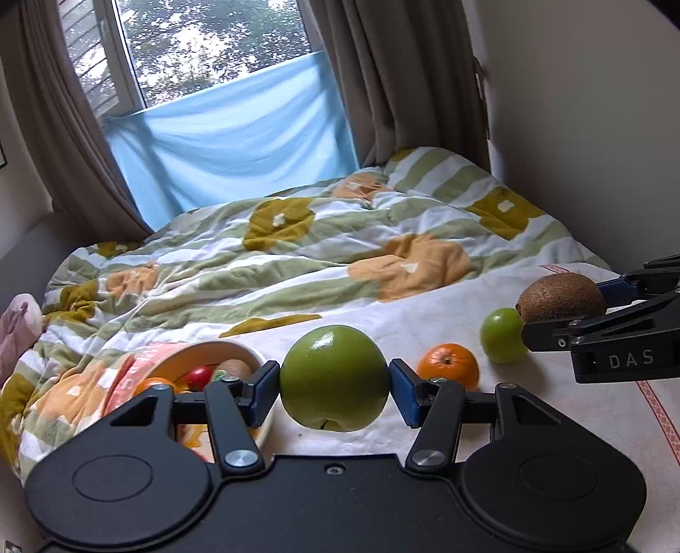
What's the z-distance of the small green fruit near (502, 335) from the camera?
About 266 mm
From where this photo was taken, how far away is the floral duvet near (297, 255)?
About 875 mm
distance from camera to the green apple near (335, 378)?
About 126 mm
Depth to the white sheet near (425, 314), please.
About 365 mm
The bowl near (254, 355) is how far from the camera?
About 327 mm
